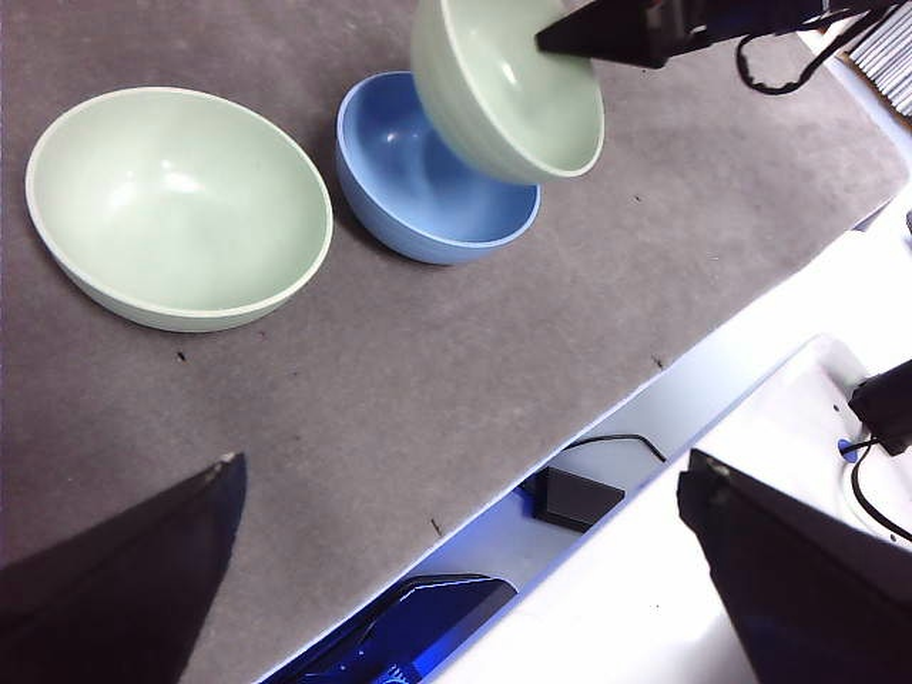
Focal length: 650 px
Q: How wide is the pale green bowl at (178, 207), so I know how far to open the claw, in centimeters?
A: About 13.7 cm
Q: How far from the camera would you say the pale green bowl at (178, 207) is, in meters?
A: About 0.363 m
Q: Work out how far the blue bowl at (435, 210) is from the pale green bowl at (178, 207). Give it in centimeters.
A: About 16.5 cm
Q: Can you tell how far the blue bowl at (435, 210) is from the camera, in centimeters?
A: About 45.1 cm
